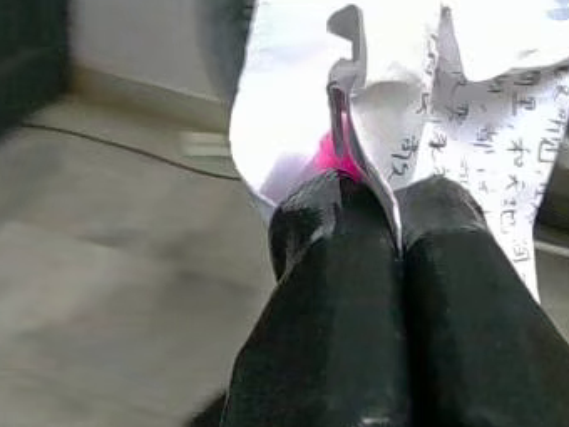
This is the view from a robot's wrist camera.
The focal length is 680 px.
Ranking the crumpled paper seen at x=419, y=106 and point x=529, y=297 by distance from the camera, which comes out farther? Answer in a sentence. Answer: Of the pair the crumpled paper seen at x=419, y=106 and point x=529, y=297, the one farther out is the crumpled paper seen at x=419, y=106.
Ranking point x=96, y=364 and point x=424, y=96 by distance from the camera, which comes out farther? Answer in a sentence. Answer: Of the pair point x=96, y=364 and point x=424, y=96, the one farther out is point x=96, y=364.
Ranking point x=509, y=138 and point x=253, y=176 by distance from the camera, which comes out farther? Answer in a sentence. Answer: Of the pair point x=509, y=138 and point x=253, y=176, the one farther out is point x=509, y=138.
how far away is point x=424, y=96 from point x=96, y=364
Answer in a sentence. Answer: Taking depth into account, point x=96, y=364 and point x=424, y=96 are 954 mm apart.
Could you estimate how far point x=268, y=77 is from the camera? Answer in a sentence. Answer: Measured from the camera, point x=268, y=77 is 108 mm away.
